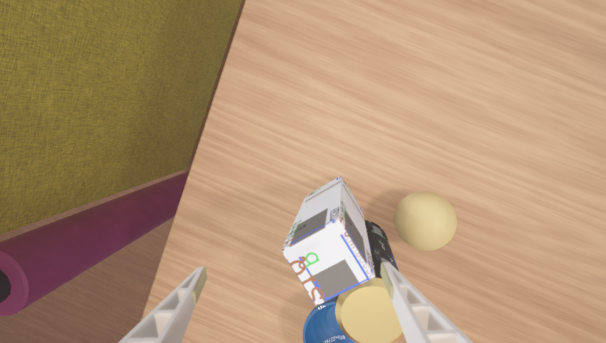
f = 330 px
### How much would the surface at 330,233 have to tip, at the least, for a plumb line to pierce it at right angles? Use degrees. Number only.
0

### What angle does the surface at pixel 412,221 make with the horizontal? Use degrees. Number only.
37

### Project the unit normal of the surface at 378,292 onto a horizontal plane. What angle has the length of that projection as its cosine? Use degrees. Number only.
90

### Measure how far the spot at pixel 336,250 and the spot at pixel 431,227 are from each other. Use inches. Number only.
4.8

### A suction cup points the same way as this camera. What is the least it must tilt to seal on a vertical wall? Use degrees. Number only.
78

